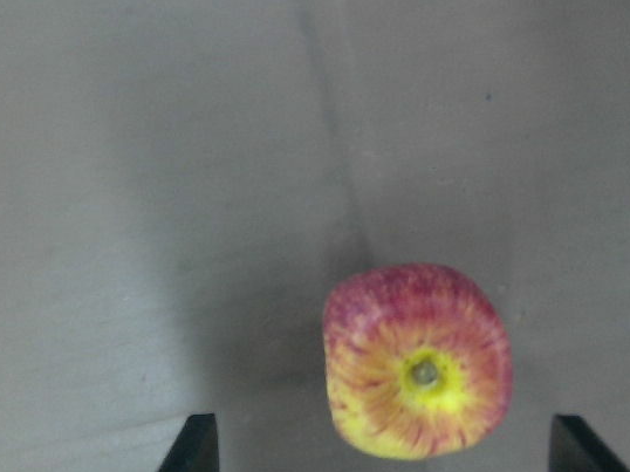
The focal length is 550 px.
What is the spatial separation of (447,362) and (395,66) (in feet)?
0.384

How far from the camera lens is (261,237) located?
22.8 centimetres

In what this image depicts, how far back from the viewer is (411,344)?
16.4 cm

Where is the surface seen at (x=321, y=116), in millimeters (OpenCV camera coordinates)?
(3, -48, 220)

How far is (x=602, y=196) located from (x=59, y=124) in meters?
0.223

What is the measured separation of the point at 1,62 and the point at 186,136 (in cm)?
8.1

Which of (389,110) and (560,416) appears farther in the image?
(389,110)

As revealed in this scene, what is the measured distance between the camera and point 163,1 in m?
0.220

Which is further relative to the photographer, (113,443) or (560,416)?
(113,443)

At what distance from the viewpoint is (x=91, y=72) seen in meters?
0.226

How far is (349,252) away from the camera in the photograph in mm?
226

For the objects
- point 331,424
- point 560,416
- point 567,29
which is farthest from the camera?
point 331,424

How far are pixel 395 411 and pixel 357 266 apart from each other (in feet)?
0.243

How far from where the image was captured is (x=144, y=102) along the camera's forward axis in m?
0.226

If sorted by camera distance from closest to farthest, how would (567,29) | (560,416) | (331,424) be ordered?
(560,416)
(567,29)
(331,424)

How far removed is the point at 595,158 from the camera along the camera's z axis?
0.214 m

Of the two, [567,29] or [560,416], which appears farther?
[567,29]

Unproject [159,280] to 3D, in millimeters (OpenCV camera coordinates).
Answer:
(-66, 19, 234)

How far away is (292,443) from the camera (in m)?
0.237

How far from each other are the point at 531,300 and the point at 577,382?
0.041 meters

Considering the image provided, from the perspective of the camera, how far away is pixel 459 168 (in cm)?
21.8

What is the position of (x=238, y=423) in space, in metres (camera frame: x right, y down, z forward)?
(-0.033, 0.082, 0.238)

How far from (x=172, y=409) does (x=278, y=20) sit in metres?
0.169
